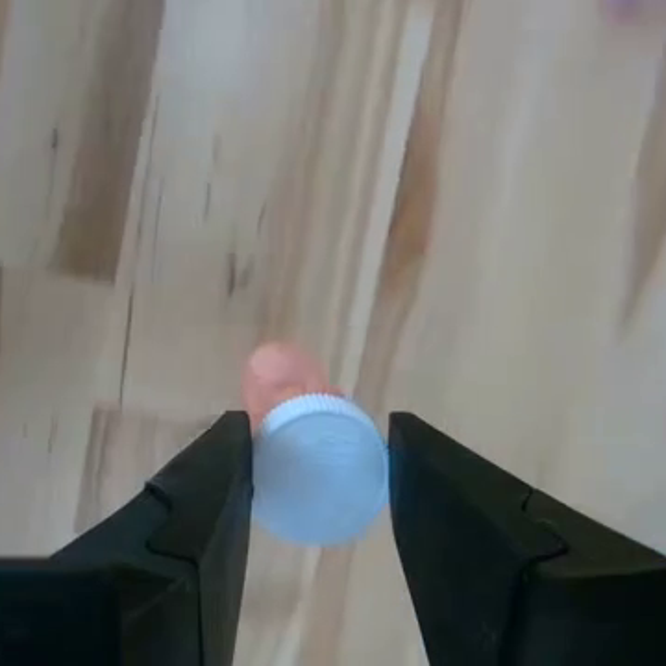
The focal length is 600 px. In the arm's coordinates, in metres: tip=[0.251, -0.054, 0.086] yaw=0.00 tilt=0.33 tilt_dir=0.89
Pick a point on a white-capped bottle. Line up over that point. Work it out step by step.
White-capped bottle: pixel (317, 468)
Spot straight below the gripper: (307, 423)
Offset right in the image ≈ 0.002 m
Offset up in the image ≈ -0.010 m
Image right, in the arm's axes = (cos(yaw), sin(yaw)) = (cos(0.00), sin(0.00)) = (1.000, 0.000)
Image up, in the arm's axes = (-sin(yaw), cos(yaw)) = (0.000, 1.000)
Move = offset right * image right + offset up * image up = 0.002 * (1.000, 0.000) + (-0.010) * (0.000, 1.000) = (0.002, -0.010) m
Target = tip + move = (0.251, -0.054) + (0.002, -0.010) = (0.253, -0.064) m
Distance to move = sqrt(0.002^2 + (-0.010)^2) = 0.010 m
Lined up to begin with (within 0.02 m)? 0.010 < 0.02, so yes
